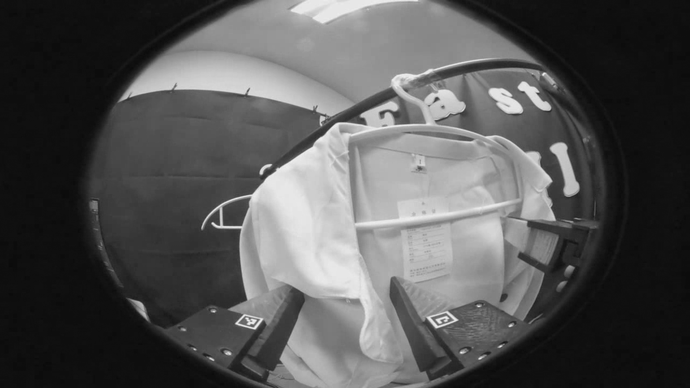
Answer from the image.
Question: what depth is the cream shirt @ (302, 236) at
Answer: 10.6 cm

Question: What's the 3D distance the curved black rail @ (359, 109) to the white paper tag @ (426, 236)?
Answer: 21.4 cm

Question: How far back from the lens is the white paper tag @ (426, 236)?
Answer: 14.7 cm

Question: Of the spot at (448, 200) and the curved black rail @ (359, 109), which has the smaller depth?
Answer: The spot at (448, 200)

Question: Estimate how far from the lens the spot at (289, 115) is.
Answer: 119.1 cm

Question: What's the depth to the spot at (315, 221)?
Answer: 11.3 cm

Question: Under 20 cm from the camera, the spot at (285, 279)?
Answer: Yes

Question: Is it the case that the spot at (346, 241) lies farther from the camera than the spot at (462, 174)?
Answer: No

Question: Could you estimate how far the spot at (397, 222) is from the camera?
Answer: 14.7 cm

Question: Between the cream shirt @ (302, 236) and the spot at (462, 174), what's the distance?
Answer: 16.6 cm

